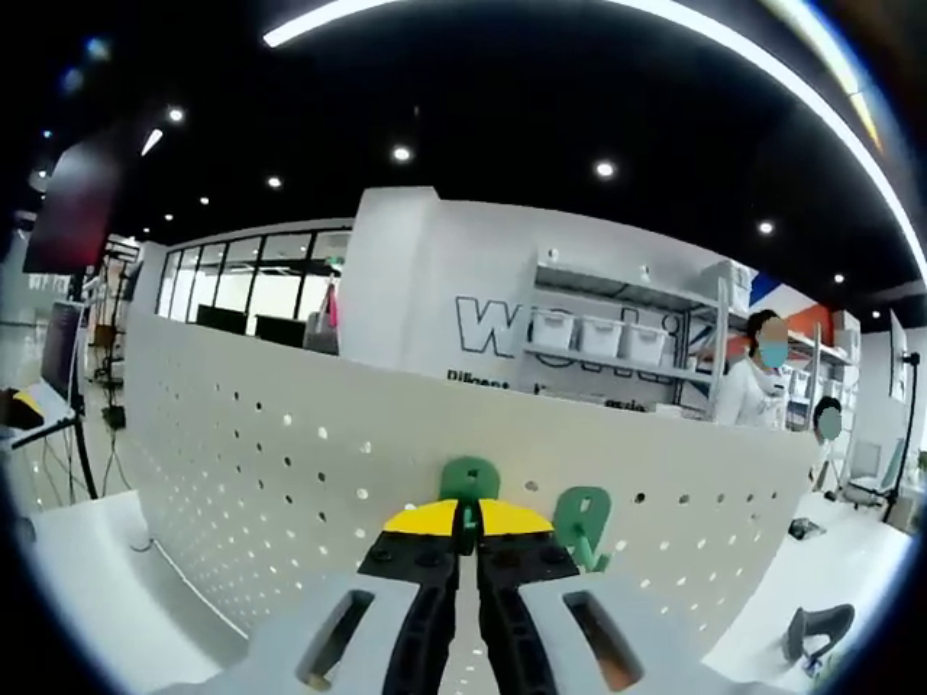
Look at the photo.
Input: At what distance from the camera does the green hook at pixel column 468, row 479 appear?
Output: About 12.5 cm from the camera.
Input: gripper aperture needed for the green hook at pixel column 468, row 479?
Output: About 2.6 cm, judging by the image.
